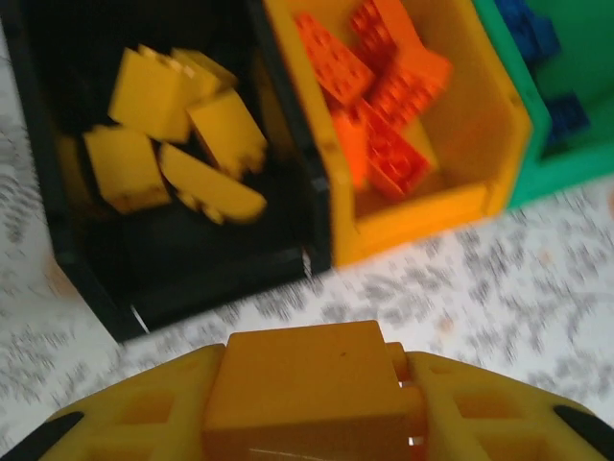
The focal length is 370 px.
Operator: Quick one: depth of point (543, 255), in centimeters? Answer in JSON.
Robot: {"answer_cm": 27.8}
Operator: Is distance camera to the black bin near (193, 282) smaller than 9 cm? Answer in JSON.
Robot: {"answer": false}
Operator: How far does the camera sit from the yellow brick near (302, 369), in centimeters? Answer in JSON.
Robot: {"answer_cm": 7.4}
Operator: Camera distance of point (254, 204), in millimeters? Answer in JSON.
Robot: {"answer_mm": 211}
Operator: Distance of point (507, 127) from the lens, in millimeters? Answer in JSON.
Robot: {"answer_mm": 209}
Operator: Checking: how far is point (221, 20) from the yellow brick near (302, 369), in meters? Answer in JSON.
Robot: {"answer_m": 0.220}
